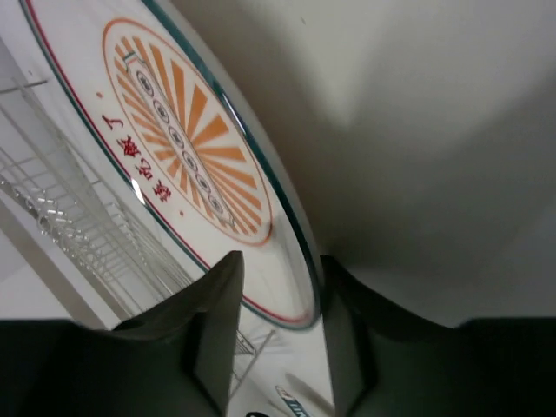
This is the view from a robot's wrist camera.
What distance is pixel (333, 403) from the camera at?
32.3 cm
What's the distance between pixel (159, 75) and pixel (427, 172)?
11.1 cm
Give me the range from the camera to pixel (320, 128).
9.7 cm
